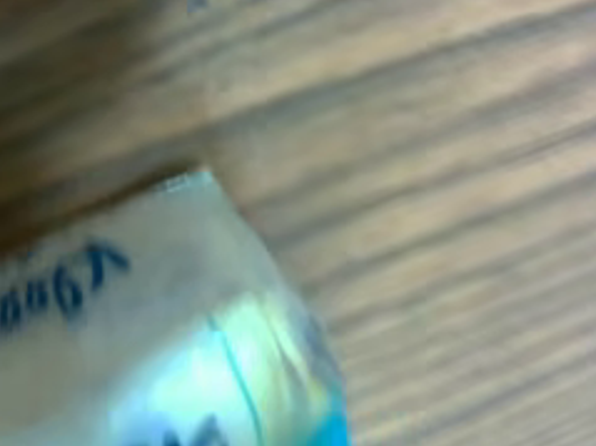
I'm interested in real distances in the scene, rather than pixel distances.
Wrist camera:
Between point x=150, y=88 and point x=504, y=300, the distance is 7.0 cm.
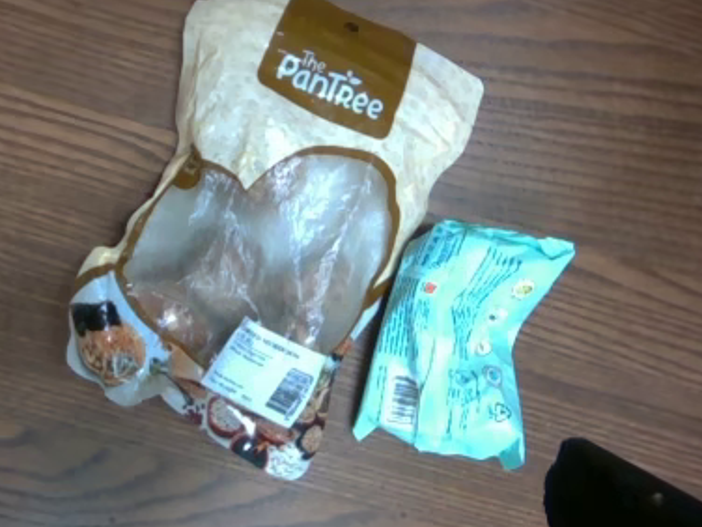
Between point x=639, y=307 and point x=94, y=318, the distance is 28.7 cm.
